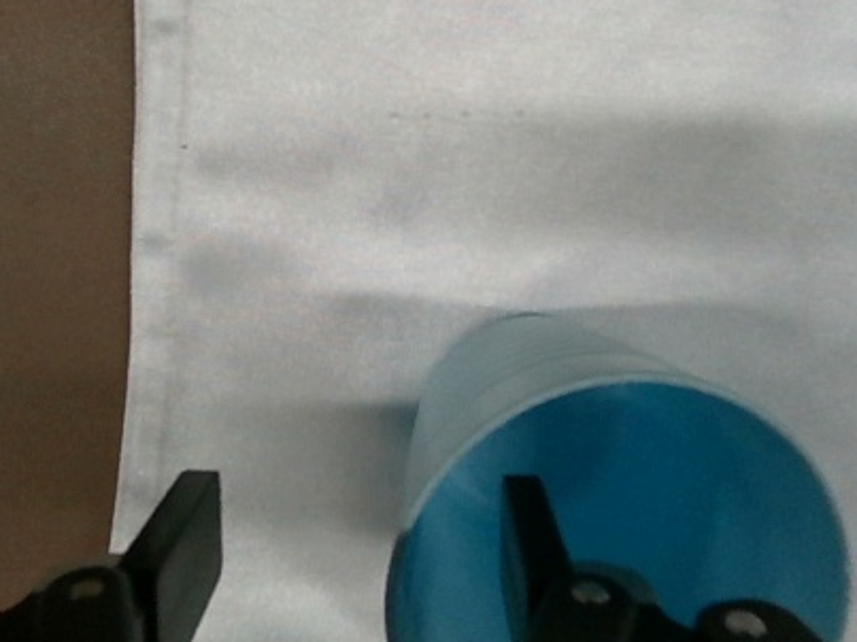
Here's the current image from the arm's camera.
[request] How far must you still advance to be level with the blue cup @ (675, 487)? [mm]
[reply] 25 millimetres
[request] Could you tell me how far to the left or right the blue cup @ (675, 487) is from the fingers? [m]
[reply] right: 0.071 metres
